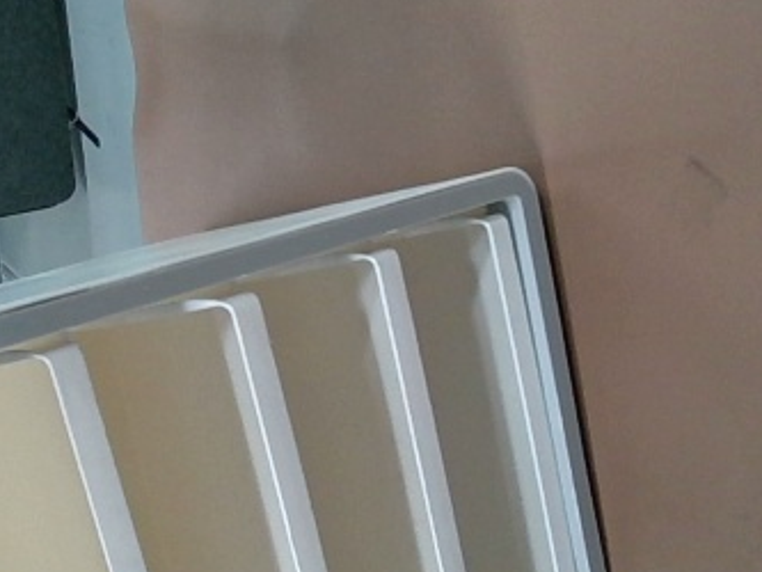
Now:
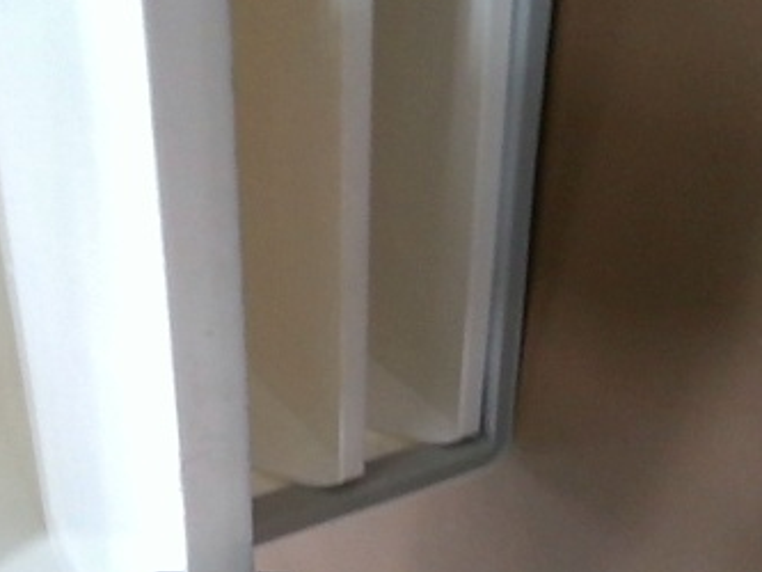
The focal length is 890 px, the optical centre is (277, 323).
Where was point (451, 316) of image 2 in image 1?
out of view
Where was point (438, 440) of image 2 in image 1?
out of view
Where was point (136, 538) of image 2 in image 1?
out of view
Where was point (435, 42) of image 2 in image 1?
[468, 370]
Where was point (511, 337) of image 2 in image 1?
out of view
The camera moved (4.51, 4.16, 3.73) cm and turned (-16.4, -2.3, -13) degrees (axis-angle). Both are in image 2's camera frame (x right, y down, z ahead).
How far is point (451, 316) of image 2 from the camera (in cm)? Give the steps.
Same point in image 1: out of view, so can't triangulate
Depth by eye ≈ 41.0 cm
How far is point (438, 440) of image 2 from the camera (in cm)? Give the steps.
Same point in image 1: out of view, so can't triangulate
Depth by eye ≈ 42.6 cm
